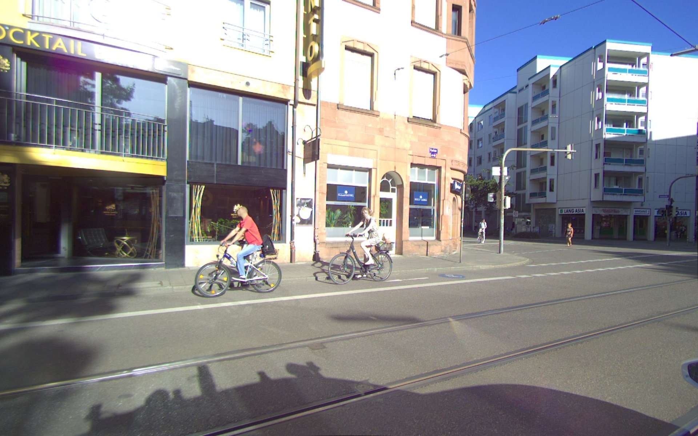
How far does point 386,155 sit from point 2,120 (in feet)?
33.9

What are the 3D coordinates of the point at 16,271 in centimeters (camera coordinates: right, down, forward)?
(-756, 110, 807)

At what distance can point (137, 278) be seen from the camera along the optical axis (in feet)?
25.8

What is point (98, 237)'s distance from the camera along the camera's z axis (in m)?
14.4

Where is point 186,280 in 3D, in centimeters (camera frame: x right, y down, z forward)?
(-362, 126, 784)

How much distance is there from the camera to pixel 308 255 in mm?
11662

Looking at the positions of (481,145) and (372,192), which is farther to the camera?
(481,145)

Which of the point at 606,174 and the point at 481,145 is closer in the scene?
the point at 606,174

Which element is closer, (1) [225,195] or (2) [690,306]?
(2) [690,306]

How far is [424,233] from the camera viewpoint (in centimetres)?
1455

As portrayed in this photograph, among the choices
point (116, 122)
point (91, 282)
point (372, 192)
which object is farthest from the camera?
point (372, 192)

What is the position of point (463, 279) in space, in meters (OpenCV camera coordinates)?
(2.80, 1.41, 8.95)

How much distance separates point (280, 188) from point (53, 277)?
586 centimetres

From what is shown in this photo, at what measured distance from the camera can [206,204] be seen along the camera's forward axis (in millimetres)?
13641

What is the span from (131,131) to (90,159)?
1.41 meters

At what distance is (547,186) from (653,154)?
404 inches

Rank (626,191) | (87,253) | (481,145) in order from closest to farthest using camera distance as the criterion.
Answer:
1. (87,253)
2. (626,191)
3. (481,145)

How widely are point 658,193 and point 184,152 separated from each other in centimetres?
3610

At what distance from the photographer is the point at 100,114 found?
902 cm

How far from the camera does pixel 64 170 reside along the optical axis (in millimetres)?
9991

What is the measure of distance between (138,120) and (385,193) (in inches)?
328

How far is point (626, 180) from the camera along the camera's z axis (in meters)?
36.2

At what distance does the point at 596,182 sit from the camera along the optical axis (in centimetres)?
3439
